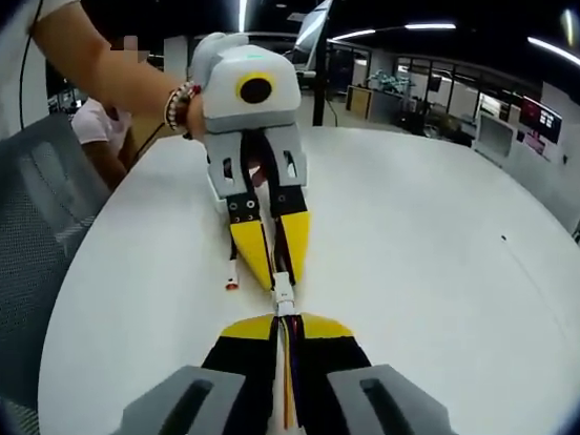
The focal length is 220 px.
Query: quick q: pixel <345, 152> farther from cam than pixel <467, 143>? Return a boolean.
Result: False
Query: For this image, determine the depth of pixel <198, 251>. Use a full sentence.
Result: The z-distance from the camera to pixel <198, 251> is 19.4 centimeters.
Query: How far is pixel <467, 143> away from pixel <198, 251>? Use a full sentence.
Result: Pixel <467, 143> and pixel <198, 251> sit about 459.5 centimeters from each other.
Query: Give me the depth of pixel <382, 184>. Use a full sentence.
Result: The range from the camera to pixel <382, 184> is 32.6 centimeters.
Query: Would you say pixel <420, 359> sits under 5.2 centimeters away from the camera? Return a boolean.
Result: False
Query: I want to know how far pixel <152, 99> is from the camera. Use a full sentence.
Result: Relative to the camera, pixel <152, 99> sits at a depth of 20.6 centimeters.
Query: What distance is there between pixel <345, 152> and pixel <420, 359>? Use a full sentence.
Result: Pixel <345, 152> and pixel <420, 359> are 38.5 centimeters apart.
